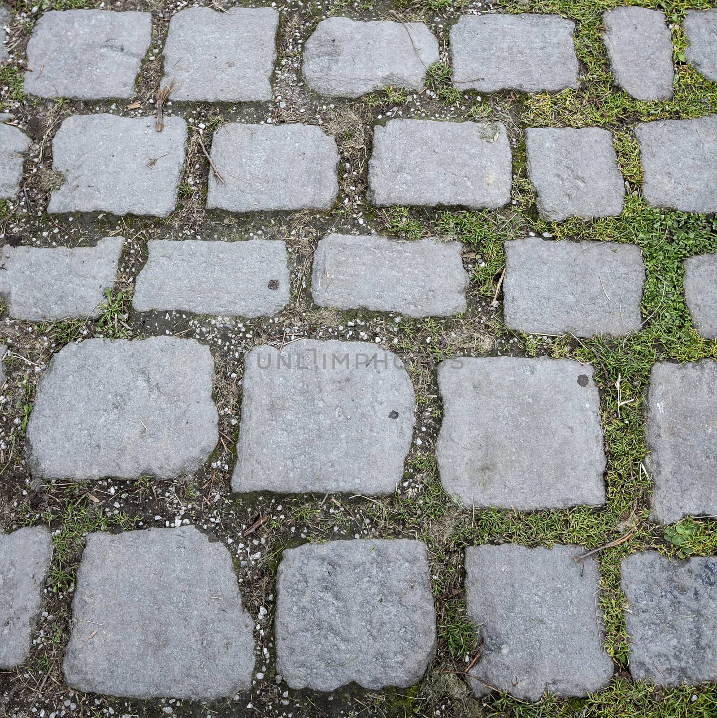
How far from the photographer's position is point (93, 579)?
190 centimetres

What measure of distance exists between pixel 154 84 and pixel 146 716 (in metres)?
2.47

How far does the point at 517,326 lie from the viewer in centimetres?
211

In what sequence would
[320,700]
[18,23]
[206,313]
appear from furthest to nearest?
[18,23], [206,313], [320,700]

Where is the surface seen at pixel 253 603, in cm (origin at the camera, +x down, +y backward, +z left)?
(83, -186, 36)

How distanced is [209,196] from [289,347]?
731mm

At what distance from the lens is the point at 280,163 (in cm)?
226

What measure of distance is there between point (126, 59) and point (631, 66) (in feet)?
7.37

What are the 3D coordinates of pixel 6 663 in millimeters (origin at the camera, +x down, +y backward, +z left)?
(1028, -1845, 1188)

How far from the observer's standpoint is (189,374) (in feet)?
6.72

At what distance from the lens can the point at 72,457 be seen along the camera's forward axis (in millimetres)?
1995

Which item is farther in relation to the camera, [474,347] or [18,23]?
[18,23]

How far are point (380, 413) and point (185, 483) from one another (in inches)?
29.4

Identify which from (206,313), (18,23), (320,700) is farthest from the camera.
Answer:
(18,23)

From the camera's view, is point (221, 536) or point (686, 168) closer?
point (221, 536)

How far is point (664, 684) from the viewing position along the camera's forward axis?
1.81 metres

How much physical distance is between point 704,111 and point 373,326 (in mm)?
1731

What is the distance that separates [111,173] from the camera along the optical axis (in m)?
2.27

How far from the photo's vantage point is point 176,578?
188cm

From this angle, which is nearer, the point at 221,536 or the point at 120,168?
the point at 221,536

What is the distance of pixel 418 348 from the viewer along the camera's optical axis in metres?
2.07

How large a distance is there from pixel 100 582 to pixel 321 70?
2221mm

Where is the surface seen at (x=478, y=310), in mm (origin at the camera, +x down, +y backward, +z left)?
(-189, -2127, -466)
